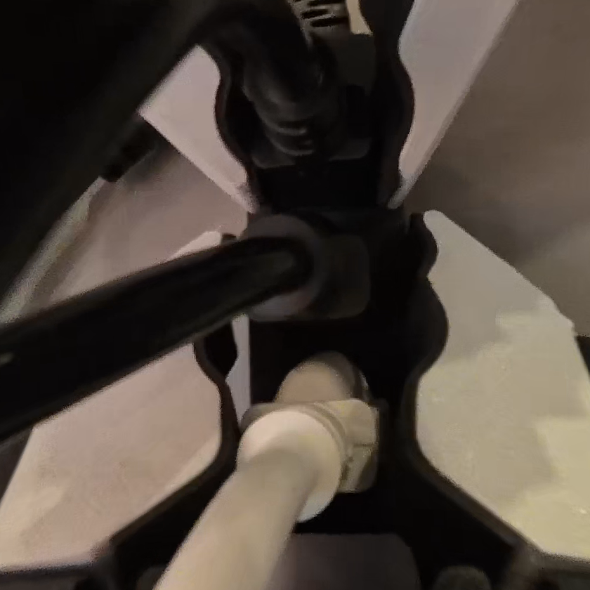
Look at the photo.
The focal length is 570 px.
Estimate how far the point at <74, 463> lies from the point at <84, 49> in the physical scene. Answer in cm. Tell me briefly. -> Measured in 3D, the distance from the point at <84, 49> to the point at <74, 463> is 5.6 cm.
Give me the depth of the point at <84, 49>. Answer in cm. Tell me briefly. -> From the viewpoint of this photo, the point at <84, 49> is 3.4 cm away.
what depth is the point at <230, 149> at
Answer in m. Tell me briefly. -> From where the picture was taken, the point at <230, 149> is about 0.096 m away.
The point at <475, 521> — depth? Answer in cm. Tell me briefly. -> From where the picture was taken, the point at <475, 521> is about 6.5 cm away.
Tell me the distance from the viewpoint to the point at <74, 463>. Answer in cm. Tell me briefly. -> Along the camera's viewing axis, the point at <74, 463> is 7.4 cm out.
